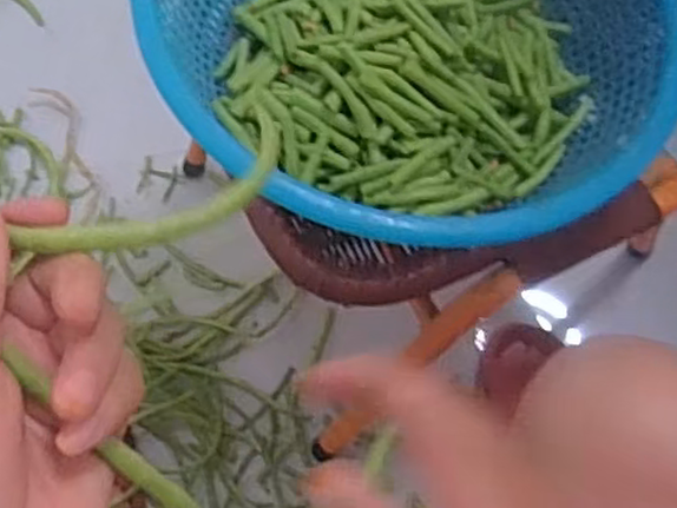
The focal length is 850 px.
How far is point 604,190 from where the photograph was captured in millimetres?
486

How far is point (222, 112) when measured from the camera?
0.555 metres

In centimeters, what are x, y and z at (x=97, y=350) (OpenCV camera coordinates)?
(-7.1, 2.7, 25.2)

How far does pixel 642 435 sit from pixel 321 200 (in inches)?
7.35

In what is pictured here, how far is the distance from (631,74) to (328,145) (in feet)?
0.672

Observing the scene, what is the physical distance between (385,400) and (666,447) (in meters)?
0.166

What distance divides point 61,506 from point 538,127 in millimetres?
418

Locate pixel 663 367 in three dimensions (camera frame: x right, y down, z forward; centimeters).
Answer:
(14.6, 4.9, 40.3)

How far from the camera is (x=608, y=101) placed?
0.580 metres

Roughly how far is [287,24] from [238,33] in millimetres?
38

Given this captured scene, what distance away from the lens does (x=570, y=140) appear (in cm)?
57.7

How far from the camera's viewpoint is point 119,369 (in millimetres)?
264

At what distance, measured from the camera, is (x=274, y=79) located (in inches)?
22.17

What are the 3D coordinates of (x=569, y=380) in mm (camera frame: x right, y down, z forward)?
(106, 57, 412)

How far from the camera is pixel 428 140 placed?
1.763 feet

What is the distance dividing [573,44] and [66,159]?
1.842 feet

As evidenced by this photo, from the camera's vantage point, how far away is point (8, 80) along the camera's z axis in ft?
3.195

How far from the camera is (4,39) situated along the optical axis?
985 mm
